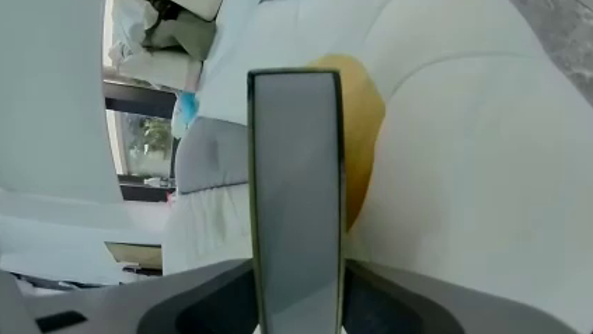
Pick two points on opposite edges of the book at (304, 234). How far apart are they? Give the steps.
True span ~ 3.7 cm
Endpoints: (253, 235), (341, 234)
Span in the image = sqrt((341 - 253)**2 + (235 - 234)**2) = 88 px
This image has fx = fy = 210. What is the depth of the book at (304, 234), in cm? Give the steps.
Distance from the camera = focal length * true span / span in the image = 210 * 3.7 / 88 = 8.8 cm
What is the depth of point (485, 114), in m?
0.116
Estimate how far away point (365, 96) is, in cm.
25.3
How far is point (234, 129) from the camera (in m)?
0.592
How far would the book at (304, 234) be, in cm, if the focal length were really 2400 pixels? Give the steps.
Distance from the camera = focal length * true span / span in the image = 2400 * 3.7 / 88 = 100.9 cm
